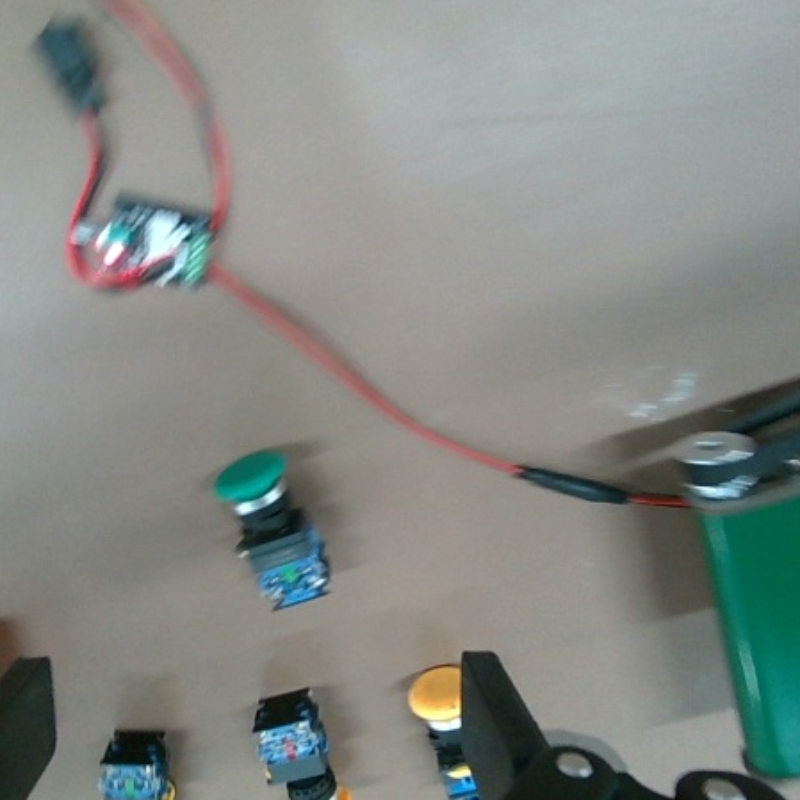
After a quarter turn counterclockwise, is the yellow button seen at [437, 710] above or below the green button seen at [269, 530]? Answer: above
Rotate the picture so its right edge becomes the top. Is the green button seen at [269, 530] now below or above the yellow button seen at [437, 710]? Answer: below
